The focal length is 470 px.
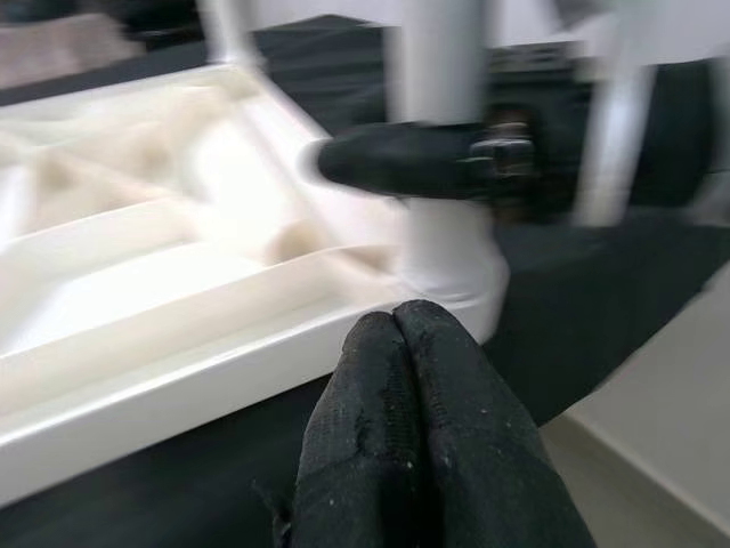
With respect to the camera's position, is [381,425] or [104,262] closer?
[381,425]

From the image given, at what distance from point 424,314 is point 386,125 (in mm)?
88

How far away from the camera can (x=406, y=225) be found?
0.581 feet

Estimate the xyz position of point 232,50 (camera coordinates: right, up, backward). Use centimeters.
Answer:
(-14.6, 23.6, -48.5)

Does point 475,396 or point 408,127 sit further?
point 408,127

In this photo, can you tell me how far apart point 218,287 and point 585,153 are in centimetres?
14.6

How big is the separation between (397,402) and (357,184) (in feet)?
0.354

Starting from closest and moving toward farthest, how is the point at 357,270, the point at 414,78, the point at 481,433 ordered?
1. the point at 481,433
2. the point at 414,78
3. the point at 357,270

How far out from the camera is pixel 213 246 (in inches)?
11.10

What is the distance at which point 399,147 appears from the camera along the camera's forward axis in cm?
14.7

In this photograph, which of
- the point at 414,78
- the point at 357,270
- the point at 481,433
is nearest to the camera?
the point at 481,433

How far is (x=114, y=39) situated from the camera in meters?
0.888

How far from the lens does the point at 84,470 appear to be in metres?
0.173

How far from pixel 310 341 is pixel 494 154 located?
3.93 inches

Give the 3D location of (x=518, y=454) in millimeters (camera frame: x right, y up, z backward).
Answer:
(18, -22, -57)

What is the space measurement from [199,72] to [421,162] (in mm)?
405

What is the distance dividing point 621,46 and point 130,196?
29.8cm

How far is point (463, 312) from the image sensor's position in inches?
7.50

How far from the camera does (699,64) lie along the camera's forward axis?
133 mm

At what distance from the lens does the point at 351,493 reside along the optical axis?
0.055 metres

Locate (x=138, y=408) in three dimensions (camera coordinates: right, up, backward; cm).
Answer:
(-8.5, -4.9, -16.8)

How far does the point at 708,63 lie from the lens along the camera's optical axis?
13.2 centimetres

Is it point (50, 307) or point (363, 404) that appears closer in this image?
point (363, 404)
